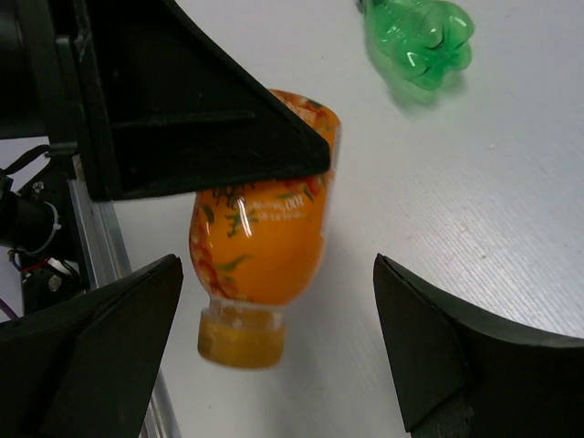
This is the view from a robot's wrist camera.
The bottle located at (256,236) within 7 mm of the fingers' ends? No.
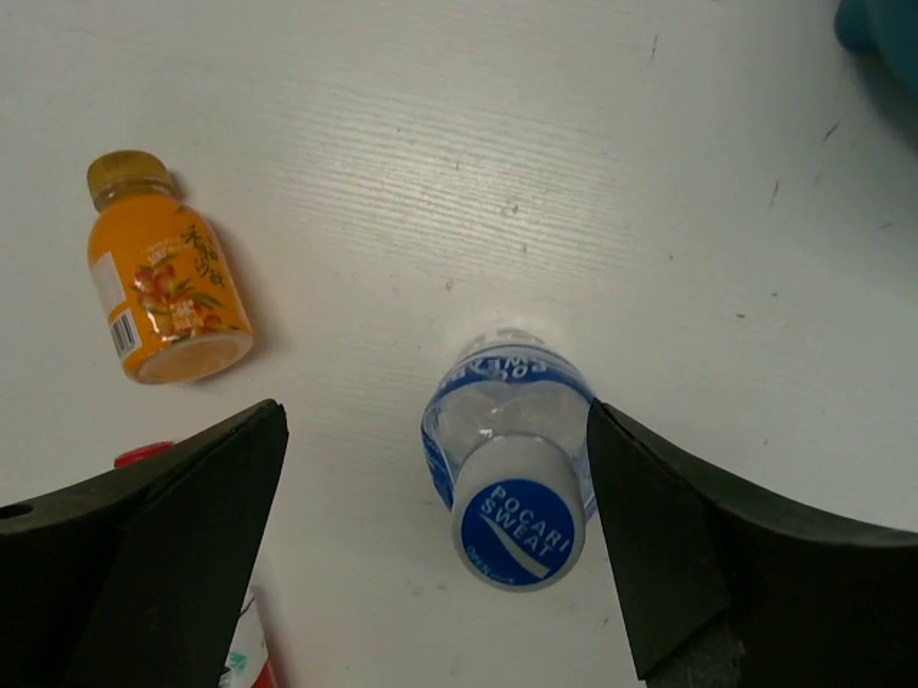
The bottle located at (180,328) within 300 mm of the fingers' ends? Yes.
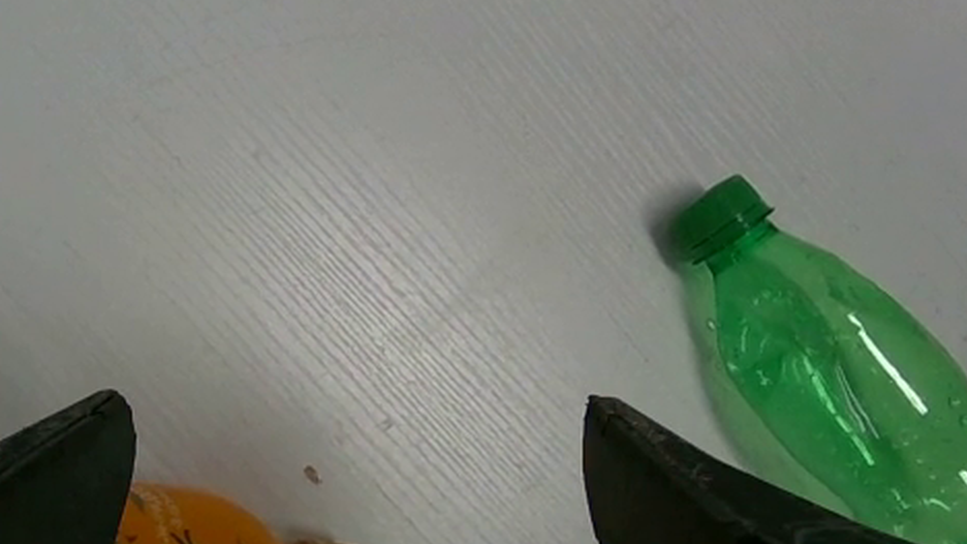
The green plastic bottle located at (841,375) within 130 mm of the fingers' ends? No.
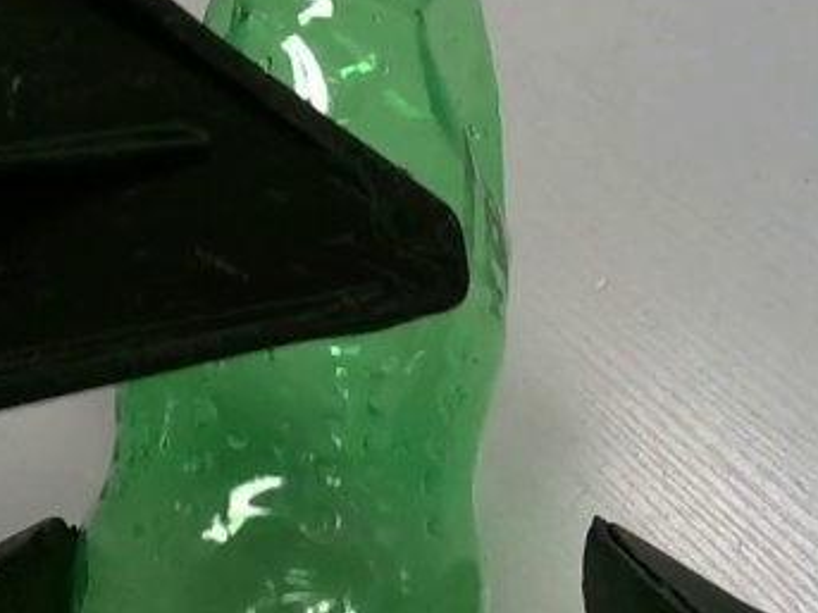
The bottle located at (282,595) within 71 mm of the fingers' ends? Yes.
